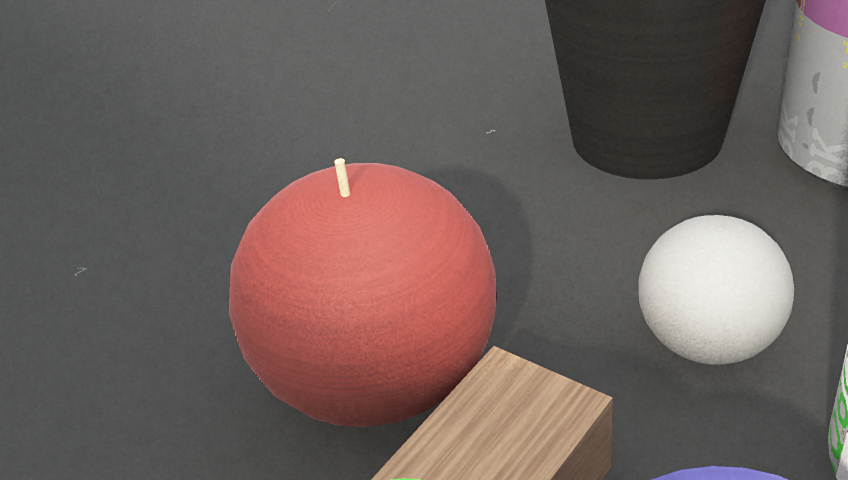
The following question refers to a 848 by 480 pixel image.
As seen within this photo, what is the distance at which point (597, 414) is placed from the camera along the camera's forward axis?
245mm

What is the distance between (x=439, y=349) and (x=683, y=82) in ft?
0.466

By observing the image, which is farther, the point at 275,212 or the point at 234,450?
the point at 234,450

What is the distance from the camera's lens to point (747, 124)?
388mm

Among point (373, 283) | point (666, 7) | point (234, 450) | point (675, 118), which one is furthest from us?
point (675, 118)

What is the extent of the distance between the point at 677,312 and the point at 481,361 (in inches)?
2.18

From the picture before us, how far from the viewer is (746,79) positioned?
41.5 cm

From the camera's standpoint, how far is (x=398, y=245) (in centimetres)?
24.7

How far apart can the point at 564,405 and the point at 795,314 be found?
0.098m

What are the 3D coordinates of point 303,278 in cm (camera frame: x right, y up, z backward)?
(-3.0, -1.0, -24.5)

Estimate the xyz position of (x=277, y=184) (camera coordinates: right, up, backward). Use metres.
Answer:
(-0.057, 0.022, -0.388)

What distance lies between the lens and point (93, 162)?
415 millimetres

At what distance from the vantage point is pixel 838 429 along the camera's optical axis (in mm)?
246

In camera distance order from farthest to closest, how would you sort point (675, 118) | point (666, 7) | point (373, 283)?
point (675, 118) → point (666, 7) → point (373, 283)

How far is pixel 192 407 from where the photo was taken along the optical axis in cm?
29.9

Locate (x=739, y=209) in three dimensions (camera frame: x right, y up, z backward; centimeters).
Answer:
(11.0, 1.1, -34.7)

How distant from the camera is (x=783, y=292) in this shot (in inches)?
10.58

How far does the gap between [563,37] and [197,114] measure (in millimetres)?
176

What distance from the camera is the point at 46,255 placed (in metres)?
0.367

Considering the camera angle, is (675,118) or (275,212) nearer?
(275,212)

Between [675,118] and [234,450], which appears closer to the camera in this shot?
[234,450]

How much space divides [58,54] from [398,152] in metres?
0.210

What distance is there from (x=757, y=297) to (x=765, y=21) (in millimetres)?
230
